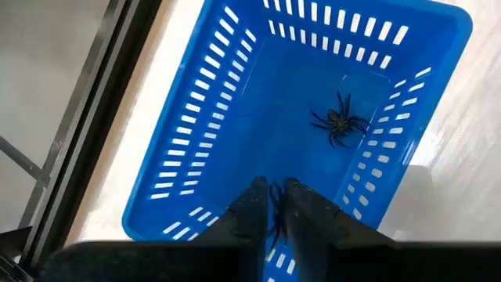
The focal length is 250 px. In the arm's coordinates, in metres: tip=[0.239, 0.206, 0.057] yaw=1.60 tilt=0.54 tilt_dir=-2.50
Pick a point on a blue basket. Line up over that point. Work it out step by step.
Blue basket: at (279, 52)
Going straight down, the gripper lands at: (298, 179)
Error right in the image: about -0.011 m
Error up in the image: about 0.085 m
Image right, in the arm's axes = (cos(yaw), sin(yaw)) = (cos(1.60), sin(1.60)) = (-0.029, 1.000)
Image up, in the arm's axes = (-sin(yaw), cos(yaw)) = (-1.000, -0.029)
Move = error right * image right + error up * image up = -0.011 * (-0.029, 1.000) + 0.085 * (-1.000, -0.029) = (-0.085, -0.013) m
Target = tip + move = (0.239, 0.206) + (-0.085, -0.013) = (0.154, 0.193) m
Distance to move = sqrt((-0.085)^2 + (-0.013)^2) = 0.086 m
Lined up already (within 0.02 m)? 0.086 >= 0.02, so no
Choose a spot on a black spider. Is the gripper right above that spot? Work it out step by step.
Black spider: at (341, 124)
Going straight down, the gripper lands at: (298, 179)
Error right in the image: about 0.028 m
Error up in the image: about 0.035 m
Image right, in the arm's axes = (cos(yaw), sin(yaw)) = (cos(1.60), sin(1.60)) = (-0.029, 1.000)
Image up, in the arm's axes = (-sin(yaw), cos(yaw)) = (-1.000, -0.029)
Move = error right * image right + error up * image up = 0.028 * (-0.029, 1.000) + 0.035 * (-1.000, -0.029) = (-0.036, 0.027) m
Target = tip + move = (0.239, 0.206) + (-0.036, 0.027) = (0.203, 0.233) m
Distance to move = sqrt((-0.036)^2 + 0.027^2) = 0.045 m
Lined up (within 0.02 m)? 0.045 >= 0.02, so no
